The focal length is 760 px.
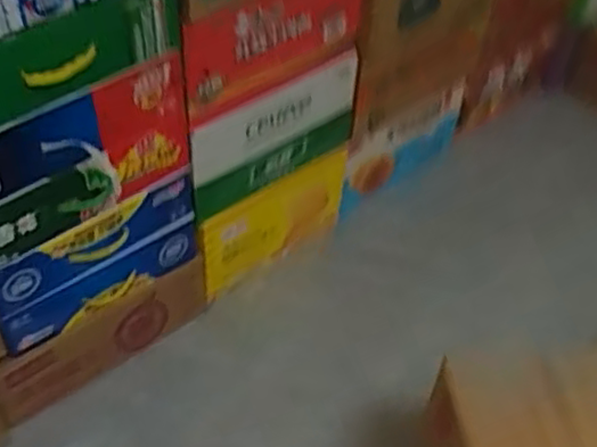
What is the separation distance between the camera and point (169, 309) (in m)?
1.575

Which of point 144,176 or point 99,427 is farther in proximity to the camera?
point 99,427

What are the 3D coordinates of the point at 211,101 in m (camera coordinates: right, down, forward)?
(-0.154, -0.215, 1.331)

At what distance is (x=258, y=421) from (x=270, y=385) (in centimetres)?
7.4

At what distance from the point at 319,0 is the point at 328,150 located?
1.232ft

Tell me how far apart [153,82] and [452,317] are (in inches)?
38.05

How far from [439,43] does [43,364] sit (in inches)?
42.27

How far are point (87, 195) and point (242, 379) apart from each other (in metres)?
0.510

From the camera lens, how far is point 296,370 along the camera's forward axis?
1488 mm

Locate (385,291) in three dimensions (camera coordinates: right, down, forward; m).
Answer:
(0.194, 0.153, 1.725)

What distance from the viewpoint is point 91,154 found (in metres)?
1.139

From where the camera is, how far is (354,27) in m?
1.468

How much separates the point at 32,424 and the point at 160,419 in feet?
0.807

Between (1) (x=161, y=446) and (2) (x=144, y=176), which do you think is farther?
(1) (x=161, y=446)

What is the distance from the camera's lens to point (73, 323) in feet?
4.478

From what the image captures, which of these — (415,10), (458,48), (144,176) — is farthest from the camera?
(458,48)

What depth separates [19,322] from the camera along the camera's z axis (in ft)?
4.157

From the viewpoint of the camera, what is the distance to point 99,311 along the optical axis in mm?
1388

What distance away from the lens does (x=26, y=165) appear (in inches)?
42.49

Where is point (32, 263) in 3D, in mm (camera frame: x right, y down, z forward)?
(-434, 65, 1204)

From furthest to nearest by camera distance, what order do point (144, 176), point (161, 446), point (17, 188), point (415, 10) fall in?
point (415, 10) → point (161, 446) → point (144, 176) → point (17, 188)

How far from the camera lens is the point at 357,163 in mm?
1809

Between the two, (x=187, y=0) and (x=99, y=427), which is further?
(x=99, y=427)
